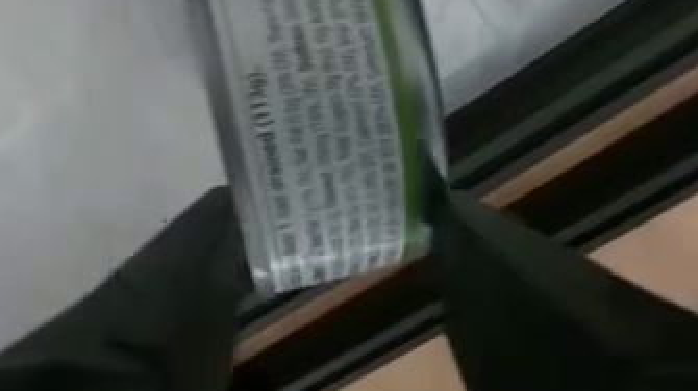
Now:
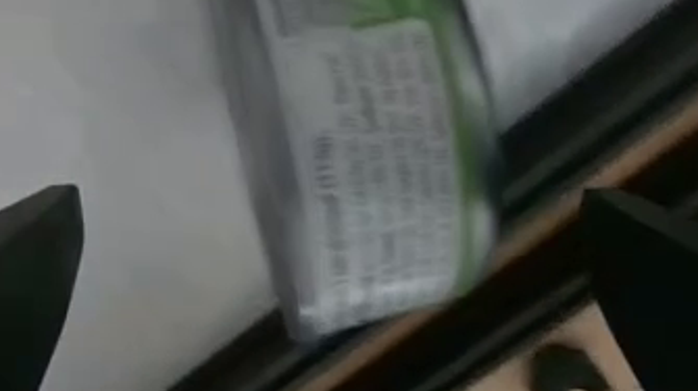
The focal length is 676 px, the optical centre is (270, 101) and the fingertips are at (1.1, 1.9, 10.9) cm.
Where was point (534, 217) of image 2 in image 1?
[482, 193]
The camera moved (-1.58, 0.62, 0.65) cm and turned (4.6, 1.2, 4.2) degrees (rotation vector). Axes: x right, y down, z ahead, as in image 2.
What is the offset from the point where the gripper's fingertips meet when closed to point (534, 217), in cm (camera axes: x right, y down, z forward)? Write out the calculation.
Match in image 1: (482, 193)
Lens distortion: small
With the camera's turn undone = (482, 193) rotated by (-4.6, -1.2, -4.2) degrees = (477, 233)
Shift in x = 477 - 534 = -57 px
Pixels from centre = 477 - 270 = 207 px
Depth = (focal length * move right - pixels from centre * move ahead) / shift = (676 * (-1.58) - 207 * 0.65) / (-57) = (-1068.08 - 134.55) / (-57) = -1202.63 / (-57) = 21.1 cm
Right of the camera = (x - centre x) * depth / focal length = (534 - 270) * 21.1 / 676 = 8.2 cm
Down from the camera = (y - centre y) * depth / focal length = (217 - 101) * 21.1 / 676 = 3.6 cm
From the fingertips = (right, down, depth) - fingertips = (8.2, 3.6, 21.1) - (1.1, 1.9, 10.9) = (7.1, 1.7, 10.2) cm
Between the fingers? no
